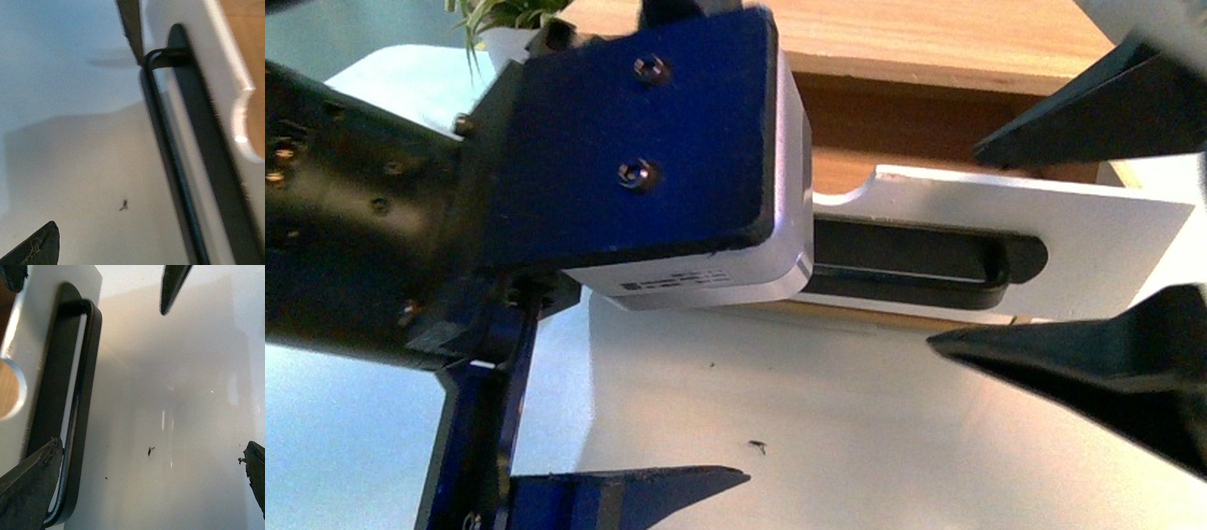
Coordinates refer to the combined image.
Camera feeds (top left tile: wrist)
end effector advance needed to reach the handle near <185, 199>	0.060 m
